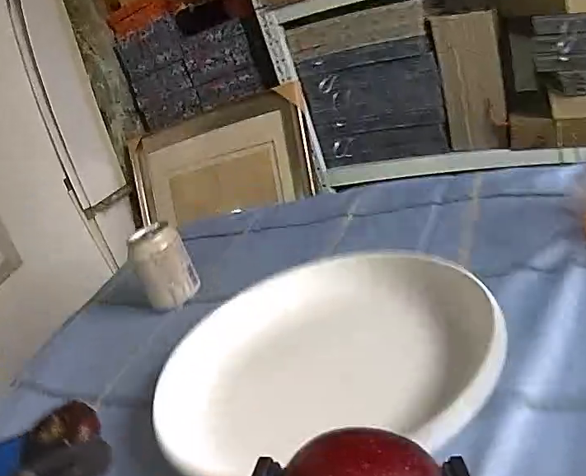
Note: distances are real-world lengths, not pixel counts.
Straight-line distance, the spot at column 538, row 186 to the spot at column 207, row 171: 117.4cm.
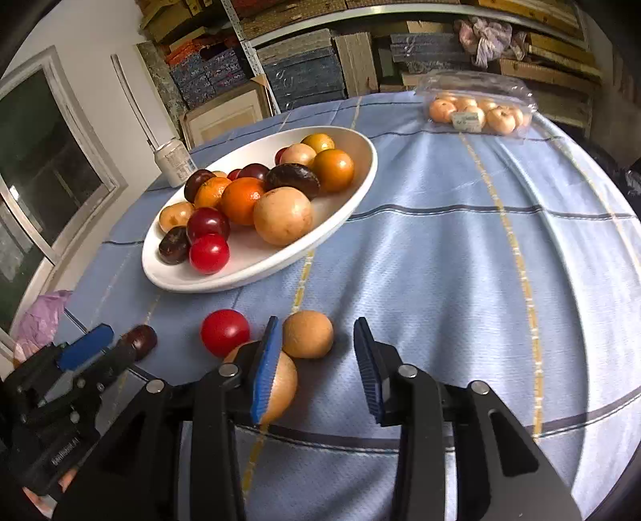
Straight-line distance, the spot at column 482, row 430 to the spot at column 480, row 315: 9.0cm.
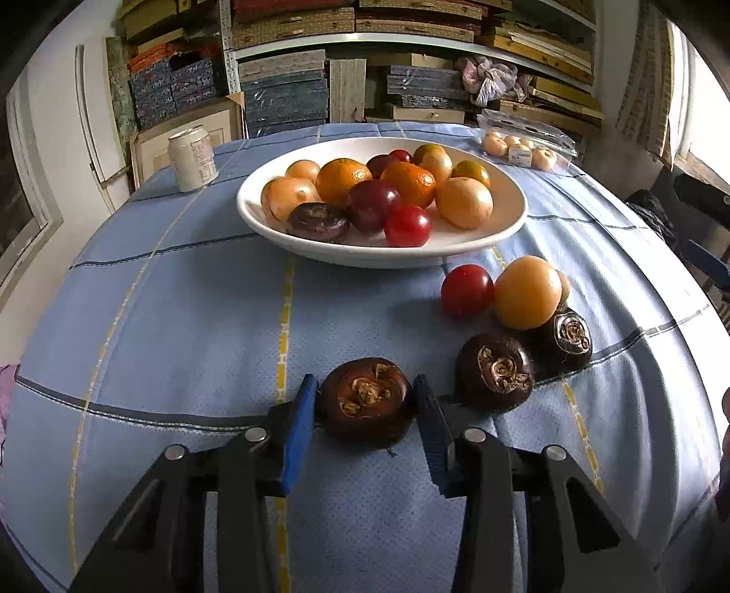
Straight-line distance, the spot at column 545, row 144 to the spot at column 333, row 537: 57.2cm.
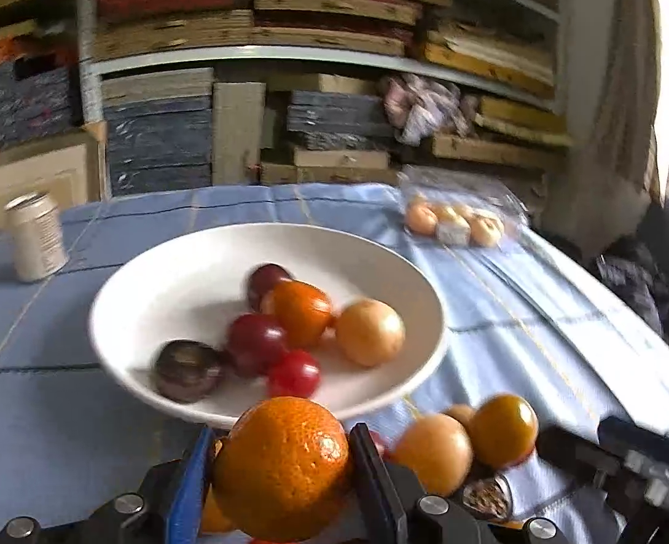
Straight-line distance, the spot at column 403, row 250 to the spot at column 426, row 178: 14.6cm.
